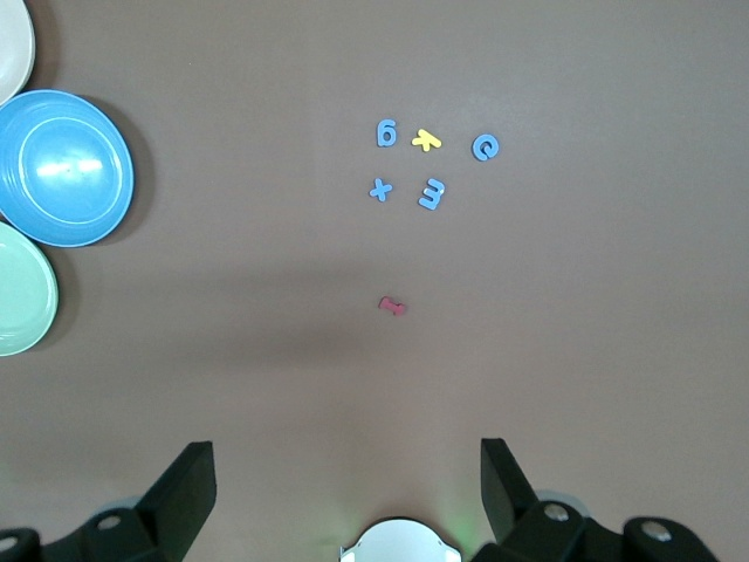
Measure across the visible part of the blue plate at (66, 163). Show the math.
Physical size ≈ 19.6 cm
Edges: (66, 93), (66, 246)
Size in pixels = 246 - 93 = 153 px
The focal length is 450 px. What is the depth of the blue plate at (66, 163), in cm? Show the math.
Depth = focal length × physical size / size in pixels = 450 × 19.6 / 153 = 57.6 cm
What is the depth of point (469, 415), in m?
0.67
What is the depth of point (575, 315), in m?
0.63
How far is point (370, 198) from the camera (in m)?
0.60
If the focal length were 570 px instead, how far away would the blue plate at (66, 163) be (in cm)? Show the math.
Depth = focal length × physical size / size in pixels = 570 × 19.6 / 153 = 73.0 cm
